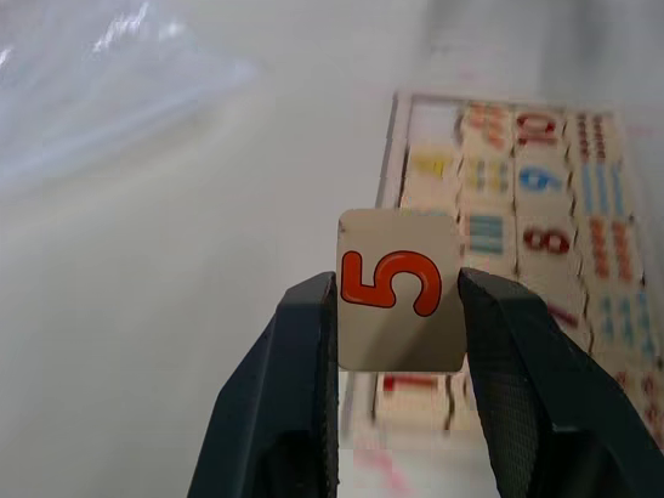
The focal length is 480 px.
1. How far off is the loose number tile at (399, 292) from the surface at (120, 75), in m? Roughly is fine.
Looks like 0.27 m.
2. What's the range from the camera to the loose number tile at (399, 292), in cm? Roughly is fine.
About 10 cm from the camera.
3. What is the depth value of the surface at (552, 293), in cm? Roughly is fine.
I'd estimate 20 cm.
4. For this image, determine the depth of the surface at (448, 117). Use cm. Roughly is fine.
27 cm from the camera.
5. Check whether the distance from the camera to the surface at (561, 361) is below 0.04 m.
No
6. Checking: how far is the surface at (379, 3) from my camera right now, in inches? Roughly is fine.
13 in or so.
